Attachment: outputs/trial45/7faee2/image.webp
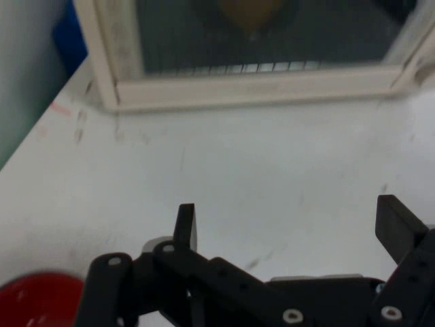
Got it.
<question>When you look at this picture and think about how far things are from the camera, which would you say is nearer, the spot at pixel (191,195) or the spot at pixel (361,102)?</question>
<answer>the spot at pixel (191,195)</answer>
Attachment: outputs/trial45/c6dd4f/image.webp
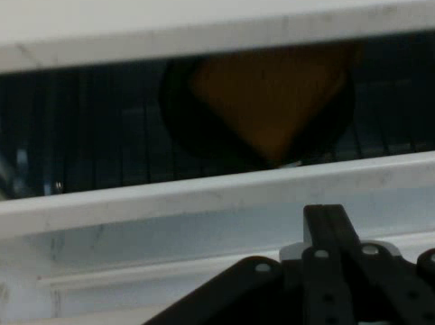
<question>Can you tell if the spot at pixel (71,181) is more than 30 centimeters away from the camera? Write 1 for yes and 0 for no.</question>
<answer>1</answer>
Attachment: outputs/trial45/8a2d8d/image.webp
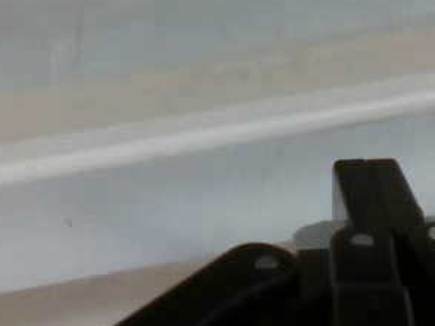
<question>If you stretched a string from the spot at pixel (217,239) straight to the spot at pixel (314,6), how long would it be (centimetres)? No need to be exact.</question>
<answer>11 centimeters</answer>
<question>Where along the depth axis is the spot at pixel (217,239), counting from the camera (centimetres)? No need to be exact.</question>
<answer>37 centimeters</answer>
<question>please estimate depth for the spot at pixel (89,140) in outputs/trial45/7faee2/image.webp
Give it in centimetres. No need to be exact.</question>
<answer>56 centimeters</answer>
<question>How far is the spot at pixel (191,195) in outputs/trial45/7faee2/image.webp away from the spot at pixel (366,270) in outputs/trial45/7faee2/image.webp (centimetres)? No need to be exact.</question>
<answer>23 centimeters</answer>
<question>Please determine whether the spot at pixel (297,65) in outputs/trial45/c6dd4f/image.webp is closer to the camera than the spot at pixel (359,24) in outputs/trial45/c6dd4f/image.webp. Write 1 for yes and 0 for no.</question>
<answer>0</answer>
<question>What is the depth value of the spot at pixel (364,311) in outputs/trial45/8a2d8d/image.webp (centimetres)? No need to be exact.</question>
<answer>12 centimeters</answer>
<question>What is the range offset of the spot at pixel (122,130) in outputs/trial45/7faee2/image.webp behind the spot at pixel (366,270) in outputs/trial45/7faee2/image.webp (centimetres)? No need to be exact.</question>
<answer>8 centimeters</answer>
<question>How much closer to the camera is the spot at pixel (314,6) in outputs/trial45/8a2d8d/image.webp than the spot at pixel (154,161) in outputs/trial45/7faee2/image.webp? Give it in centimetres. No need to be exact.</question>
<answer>16 centimeters</answer>
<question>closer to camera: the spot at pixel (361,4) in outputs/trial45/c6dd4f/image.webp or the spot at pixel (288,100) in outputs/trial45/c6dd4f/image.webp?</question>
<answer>the spot at pixel (361,4) in outputs/trial45/c6dd4f/image.webp</answer>
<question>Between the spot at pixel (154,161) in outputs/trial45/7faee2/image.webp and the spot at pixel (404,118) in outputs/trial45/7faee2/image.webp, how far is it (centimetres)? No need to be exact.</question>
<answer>37 centimeters</answer>
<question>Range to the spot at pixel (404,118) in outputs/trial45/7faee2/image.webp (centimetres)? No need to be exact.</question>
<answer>62 centimeters</answer>
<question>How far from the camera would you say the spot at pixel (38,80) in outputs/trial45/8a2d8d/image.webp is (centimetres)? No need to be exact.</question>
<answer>39 centimeters</answer>
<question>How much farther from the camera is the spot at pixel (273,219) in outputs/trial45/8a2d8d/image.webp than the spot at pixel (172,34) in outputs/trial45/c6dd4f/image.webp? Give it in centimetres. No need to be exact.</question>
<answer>15 centimeters</answer>
